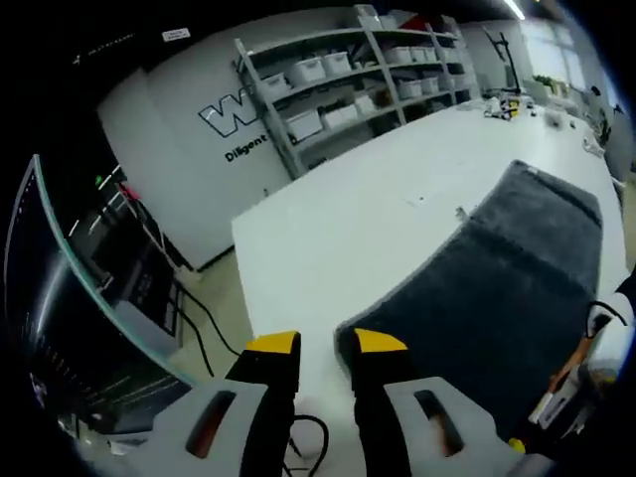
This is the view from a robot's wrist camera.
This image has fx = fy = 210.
Of pixel 387,164 and pixel 271,273, the more distant from the viewpoint is pixel 387,164.
Pixel 431,285 lies at roughly 290 millimetres from the camera.
In this image, the depth of pixel 390,308 is roughly 293 millimetres.
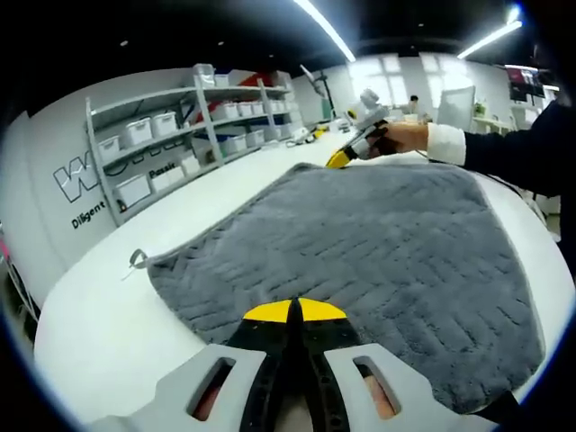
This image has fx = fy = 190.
Of pixel 428,345 and pixel 236,201, the more distant from the viewpoint is pixel 236,201.
Pixel 176,337 lies at roughly 110 millimetres from the camera.
In this image, the depth of pixel 301,63 is roughly 4013 millimetres.
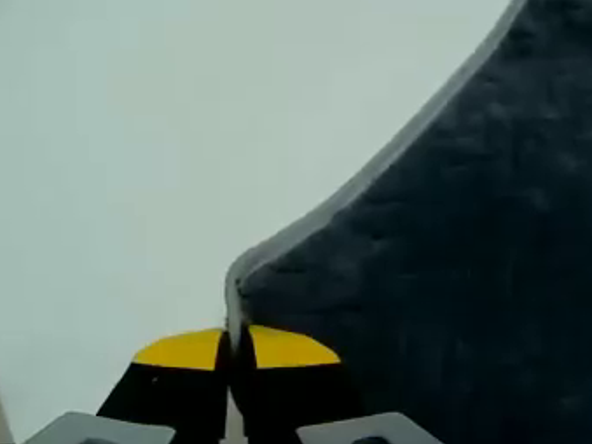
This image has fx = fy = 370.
Of pixel 496,30 and pixel 477,189, the more distant from the viewpoint is pixel 496,30.
Pixel 98,49 lies at roughly 238 millimetres from the camera.
In this image, the depth of pixel 210,67 is roughly 204 millimetres.
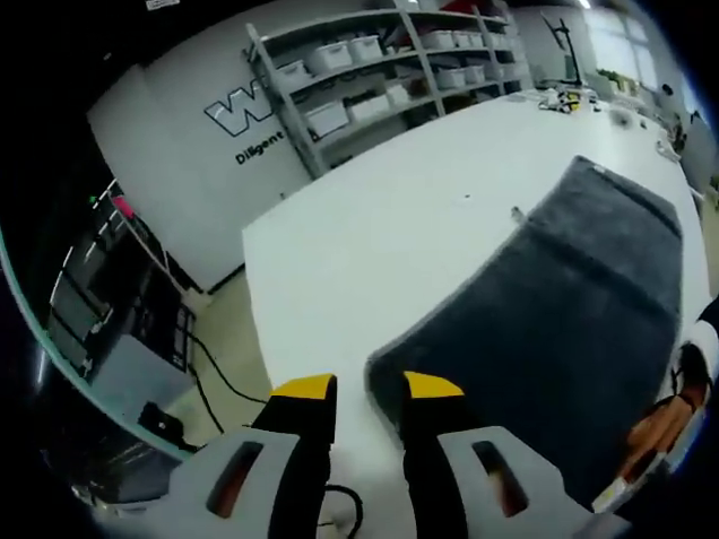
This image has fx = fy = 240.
Of pixel 222,149 and pixel 429,182, the more distant from the viewpoint is pixel 222,149.
Pixel 192,98 lies at roughly 1401 millimetres from the camera.
In this image, the depth of pixel 358,305 is roughly 352 millimetres.
